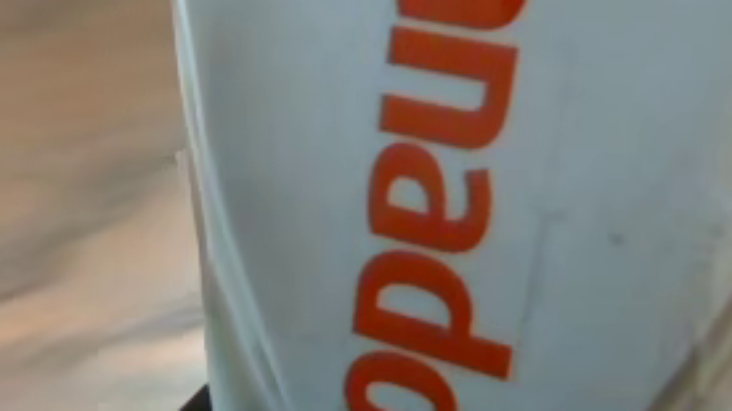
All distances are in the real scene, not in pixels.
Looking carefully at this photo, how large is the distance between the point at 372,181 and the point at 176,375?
9.4cm

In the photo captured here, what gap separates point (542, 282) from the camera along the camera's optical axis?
6.1cm

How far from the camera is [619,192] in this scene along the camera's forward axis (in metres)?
0.057

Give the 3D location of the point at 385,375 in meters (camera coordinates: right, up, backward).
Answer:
(0.002, -0.012, -0.066)

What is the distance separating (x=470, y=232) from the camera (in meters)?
0.061

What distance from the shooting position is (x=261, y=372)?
7.0 centimetres

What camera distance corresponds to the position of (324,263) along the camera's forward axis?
6.5 centimetres

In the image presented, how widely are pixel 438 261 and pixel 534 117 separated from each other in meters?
0.013

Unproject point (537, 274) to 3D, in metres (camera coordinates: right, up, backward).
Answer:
(0.012, -0.005, -0.061)

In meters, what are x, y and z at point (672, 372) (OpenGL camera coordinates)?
(0.022, -0.012, -0.062)

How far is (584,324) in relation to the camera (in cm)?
6.1

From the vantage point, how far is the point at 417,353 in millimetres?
64

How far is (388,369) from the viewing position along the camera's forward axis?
0.215ft

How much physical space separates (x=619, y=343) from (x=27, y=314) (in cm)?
11.4

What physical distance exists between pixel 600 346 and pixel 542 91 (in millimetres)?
19

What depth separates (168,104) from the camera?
12.5cm
